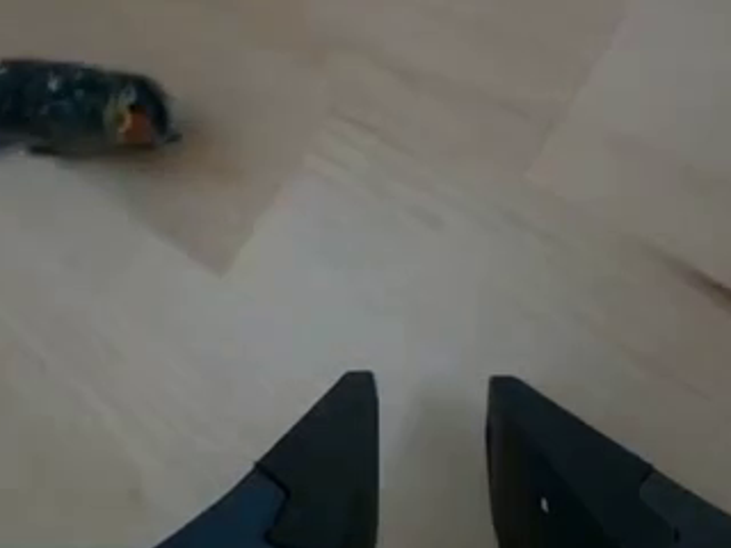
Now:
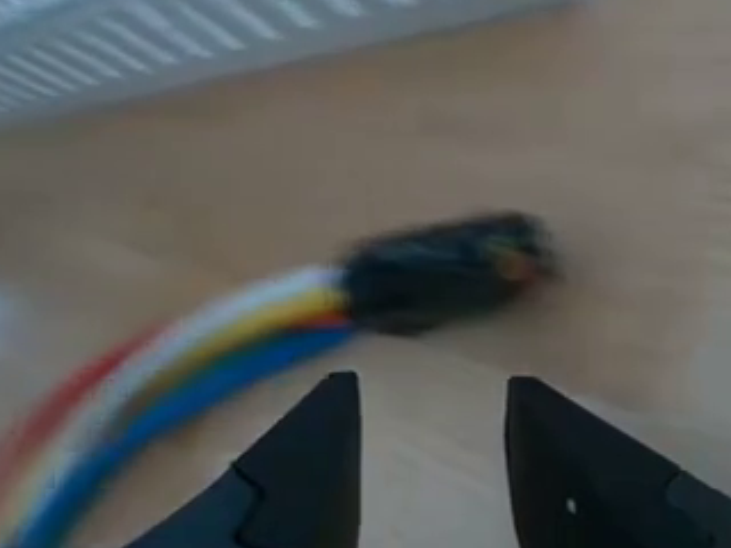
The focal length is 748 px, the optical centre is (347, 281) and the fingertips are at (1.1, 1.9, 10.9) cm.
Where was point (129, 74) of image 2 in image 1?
out of view
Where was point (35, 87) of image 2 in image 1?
out of view
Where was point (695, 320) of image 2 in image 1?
[275, 207]
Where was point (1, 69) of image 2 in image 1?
out of view
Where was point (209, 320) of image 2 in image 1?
out of view
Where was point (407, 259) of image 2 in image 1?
[41, 91]
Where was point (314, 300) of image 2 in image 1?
out of view
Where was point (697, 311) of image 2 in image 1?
[280, 200]
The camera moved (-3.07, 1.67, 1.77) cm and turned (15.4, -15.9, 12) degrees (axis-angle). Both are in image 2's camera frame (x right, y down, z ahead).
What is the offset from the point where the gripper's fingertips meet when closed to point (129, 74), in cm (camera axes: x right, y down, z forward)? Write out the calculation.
Match in image 1: out of view, so can't triangulate
Depth by eye ≈ 25.0 cm
Right of the camera = (x - centre x) · depth / focal length = (129 - 347) · 25.0 / 748 = -7.3 cm
Down from the camera = (y - centre y) · depth / focal length = (74 - 281) · 25.0 / 748 = -6.9 cm
Offset = (right, down, depth) - fingertips = (-7.3, -6.9, 25.0) - (1.1, 1.9, 10.9) = (-8.4, -8.8, 14.1) cm
Between the fingers? no
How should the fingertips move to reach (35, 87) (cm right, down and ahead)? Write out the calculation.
Match in image 1: out of view, so can't triangulate
Depth by eye ≈ 28.0 cm
Right of the camera = (x - centre x) · depth / focal length = (35 - 347) · 28.0 / 748 = -11.7 cm
Down from the camera = (y - centre y) · depth / focal length = (87 - 281) · 28.0 / 748 = -7.3 cm
Offset = (right, down, depth) - fingertips = (-11.7, -7.3, 28.0) - (1.1, 1.9, 10.9) = (-12.8, -9.2, 17.1) cm
Between the fingers? no
